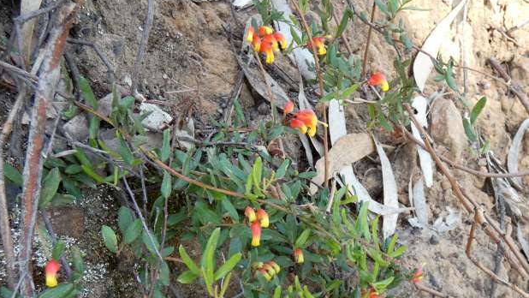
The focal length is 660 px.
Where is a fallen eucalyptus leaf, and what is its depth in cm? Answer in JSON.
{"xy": [388, 192], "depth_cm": 51.3}
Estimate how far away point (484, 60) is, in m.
0.62
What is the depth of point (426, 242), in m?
0.51
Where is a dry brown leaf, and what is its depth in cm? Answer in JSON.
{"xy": [433, 47], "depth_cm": 59.2}
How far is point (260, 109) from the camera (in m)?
0.49
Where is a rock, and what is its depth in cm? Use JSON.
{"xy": [448, 128], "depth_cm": 54.6}
